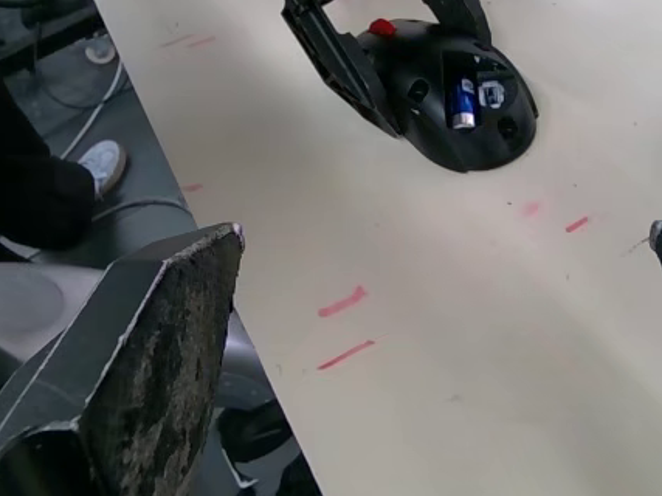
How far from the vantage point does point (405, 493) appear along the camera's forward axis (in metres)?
0.19

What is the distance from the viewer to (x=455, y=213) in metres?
0.25

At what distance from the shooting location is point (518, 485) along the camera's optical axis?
0.18 meters

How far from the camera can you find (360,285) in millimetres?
234

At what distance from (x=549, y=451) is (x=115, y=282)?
0.520 ft

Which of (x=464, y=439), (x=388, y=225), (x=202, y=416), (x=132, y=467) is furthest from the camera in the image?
(x=388, y=225)

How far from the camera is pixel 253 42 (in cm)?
33.4

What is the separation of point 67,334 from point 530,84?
263 mm

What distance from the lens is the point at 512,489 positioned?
0.18 m

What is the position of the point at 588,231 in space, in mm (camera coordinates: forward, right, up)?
(231, 101, 6)

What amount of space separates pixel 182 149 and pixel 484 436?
0.613ft

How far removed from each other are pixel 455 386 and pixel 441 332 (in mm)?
21

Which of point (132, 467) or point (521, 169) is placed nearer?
point (132, 467)

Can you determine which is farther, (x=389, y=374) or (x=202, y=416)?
(x=389, y=374)

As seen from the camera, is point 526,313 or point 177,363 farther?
point 526,313

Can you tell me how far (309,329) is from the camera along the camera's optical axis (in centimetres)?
22.8

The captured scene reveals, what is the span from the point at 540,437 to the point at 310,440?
74mm

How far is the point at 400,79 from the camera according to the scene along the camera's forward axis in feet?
0.88

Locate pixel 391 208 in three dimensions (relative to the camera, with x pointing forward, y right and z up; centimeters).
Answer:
(25.3, 2.5, 1.7)

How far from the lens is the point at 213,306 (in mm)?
92

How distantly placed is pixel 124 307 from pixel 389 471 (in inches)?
5.75

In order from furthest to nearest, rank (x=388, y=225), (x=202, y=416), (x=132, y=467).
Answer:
(x=388, y=225) > (x=202, y=416) > (x=132, y=467)

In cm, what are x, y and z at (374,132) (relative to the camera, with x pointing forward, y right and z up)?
(27.8, 2.0, 5.3)
